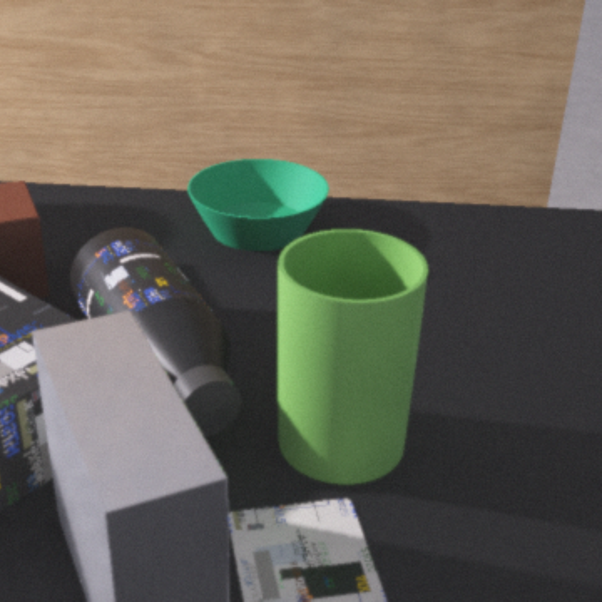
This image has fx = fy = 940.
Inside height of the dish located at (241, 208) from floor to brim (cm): 2.6
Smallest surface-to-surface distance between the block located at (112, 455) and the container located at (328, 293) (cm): 6.5
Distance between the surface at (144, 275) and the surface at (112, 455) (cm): 18.6
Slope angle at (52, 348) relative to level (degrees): 0
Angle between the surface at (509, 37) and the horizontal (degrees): 90
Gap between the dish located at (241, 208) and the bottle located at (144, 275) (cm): 6.2
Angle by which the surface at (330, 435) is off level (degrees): 89
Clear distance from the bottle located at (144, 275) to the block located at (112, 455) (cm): 2.4
